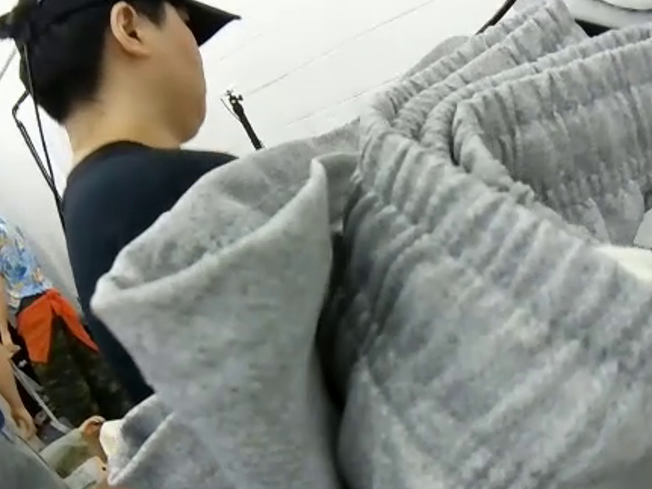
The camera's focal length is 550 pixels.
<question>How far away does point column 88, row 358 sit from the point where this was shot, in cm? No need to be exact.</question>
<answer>296cm</answer>
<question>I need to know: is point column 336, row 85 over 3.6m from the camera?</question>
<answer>no</answer>
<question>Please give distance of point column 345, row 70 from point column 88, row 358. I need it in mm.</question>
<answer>2209mm</answer>
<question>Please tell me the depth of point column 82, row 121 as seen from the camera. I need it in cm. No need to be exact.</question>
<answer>49cm</answer>
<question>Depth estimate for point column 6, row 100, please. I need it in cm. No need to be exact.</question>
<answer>361cm</answer>
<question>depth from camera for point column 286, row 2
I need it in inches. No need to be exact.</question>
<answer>76in</answer>
